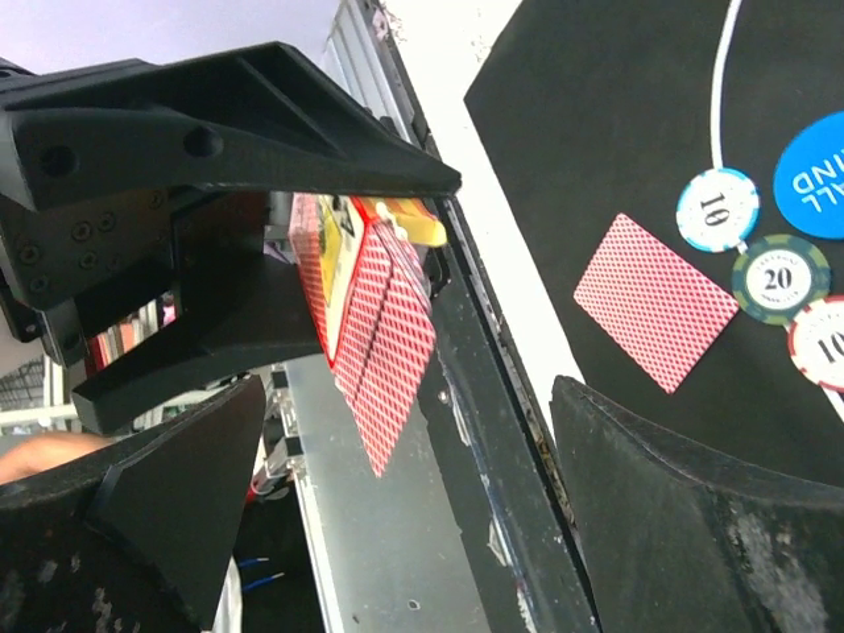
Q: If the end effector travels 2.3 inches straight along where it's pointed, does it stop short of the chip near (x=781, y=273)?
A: Yep
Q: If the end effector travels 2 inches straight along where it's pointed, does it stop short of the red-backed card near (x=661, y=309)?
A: Yep
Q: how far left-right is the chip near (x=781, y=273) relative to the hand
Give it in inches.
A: My estimate is 6.5 inches right.
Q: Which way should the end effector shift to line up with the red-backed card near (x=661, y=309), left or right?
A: The answer is right.
